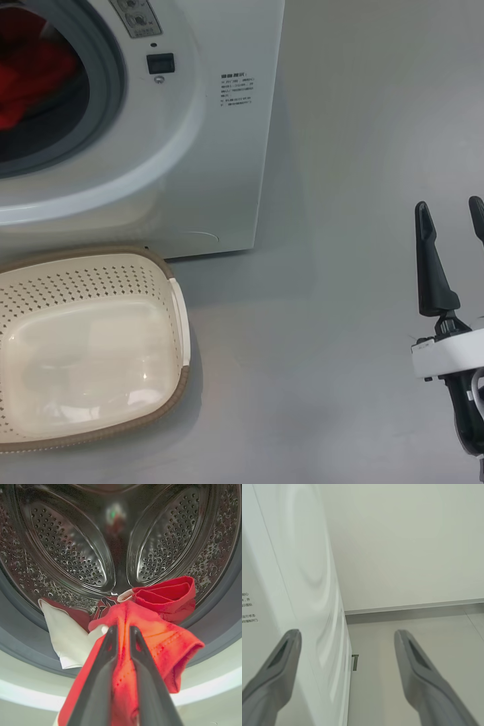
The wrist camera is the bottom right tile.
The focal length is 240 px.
Operator: Can you tell how far the white partition panel at 417,523 is from the camera? Reply in plain English.
Robot: Somewhere near 74.2 cm.
Operator: Measure the straight-line distance from the surface at 374,530 to the white partition panel at 417,523. Reply in plain English.
Robot: Approximately 12.6 cm.
Operator: Depth estimate for the surface at 275,576, please. Reply in plain English.
Robot: That's 24.4 cm.
Operator: Has the surface at 439,542 got more than 60 cm of space between it and the camera?
Robot: Yep.
